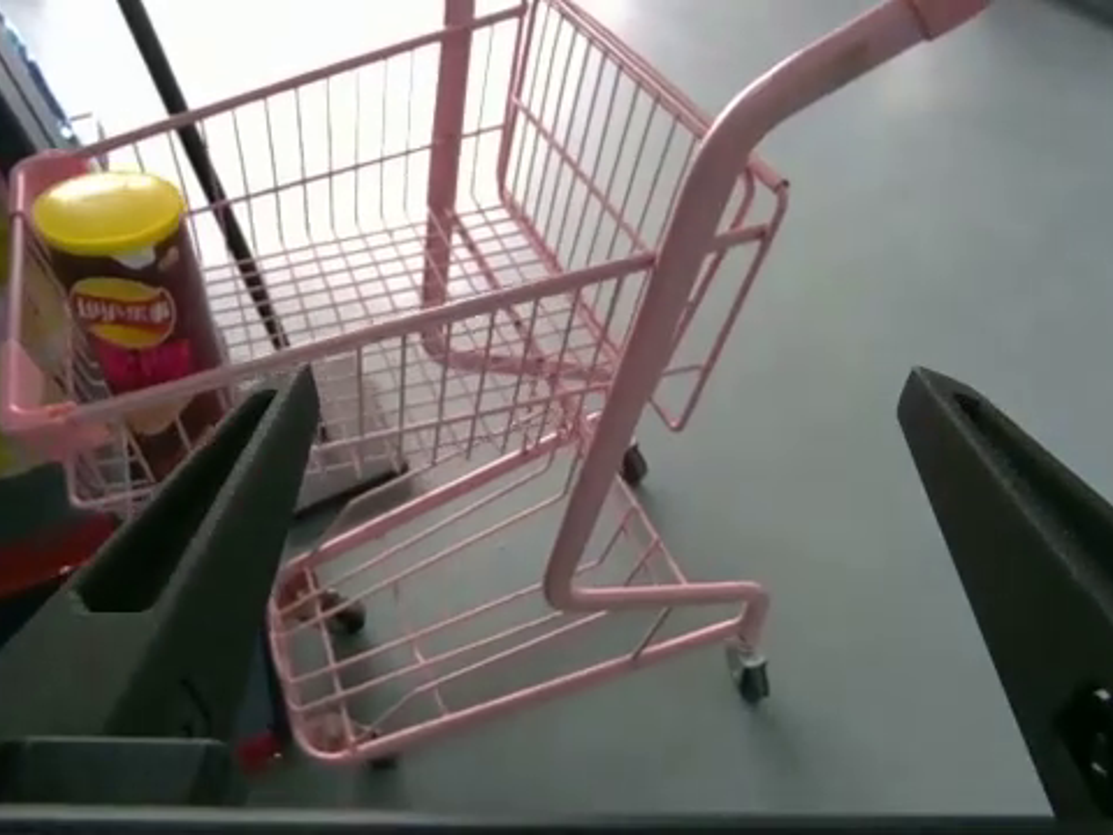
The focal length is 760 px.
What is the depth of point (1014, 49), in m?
2.36
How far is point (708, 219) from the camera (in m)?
0.41
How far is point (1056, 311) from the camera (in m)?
1.58
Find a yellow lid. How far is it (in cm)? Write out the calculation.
Pixel: (110, 212)
Edges: (31, 213), (184, 213)
Size in pixels = 184 - 31 = 153 px
Actual size ≈ 7.1 cm
Depth = focal length * actual size / size in pixels = 760 * 7.1 / 153 = 35.3 cm
